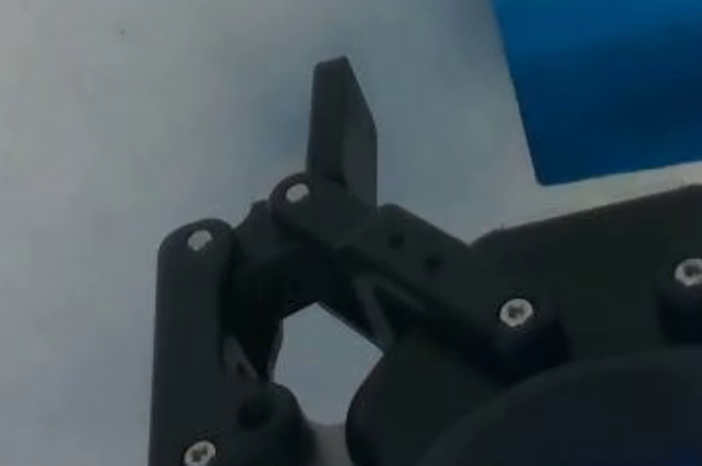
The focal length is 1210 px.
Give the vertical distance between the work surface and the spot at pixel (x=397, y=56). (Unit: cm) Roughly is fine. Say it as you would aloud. zero centimetres
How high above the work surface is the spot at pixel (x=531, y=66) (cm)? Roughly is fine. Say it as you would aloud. five centimetres
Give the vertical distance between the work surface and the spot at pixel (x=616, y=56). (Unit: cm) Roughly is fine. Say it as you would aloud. five centimetres
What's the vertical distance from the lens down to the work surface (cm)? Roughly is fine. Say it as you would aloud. twenty-four centimetres
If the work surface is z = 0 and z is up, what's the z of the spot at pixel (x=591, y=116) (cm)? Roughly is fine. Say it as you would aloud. five centimetres
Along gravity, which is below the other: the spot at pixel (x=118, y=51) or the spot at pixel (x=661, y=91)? the spot at pixel (x=118, y=51)
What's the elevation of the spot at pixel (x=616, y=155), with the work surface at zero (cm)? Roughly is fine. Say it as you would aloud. five centimetres
